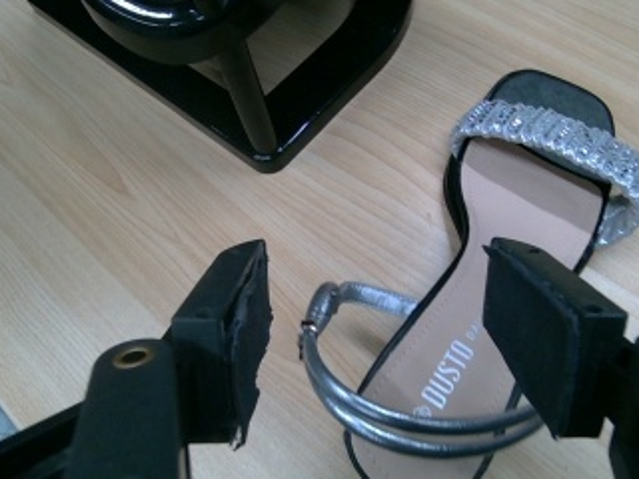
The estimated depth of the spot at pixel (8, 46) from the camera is 341 mm.
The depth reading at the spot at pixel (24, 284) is 255 mm.
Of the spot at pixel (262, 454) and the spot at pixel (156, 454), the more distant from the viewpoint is the spot at pixel (262, 454).
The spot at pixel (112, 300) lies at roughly 244 mm from the camera.
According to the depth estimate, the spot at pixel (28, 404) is 227 mm from the camera.
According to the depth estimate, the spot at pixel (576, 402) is 70 mm from the camera.
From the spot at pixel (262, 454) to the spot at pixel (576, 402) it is 166 mm.
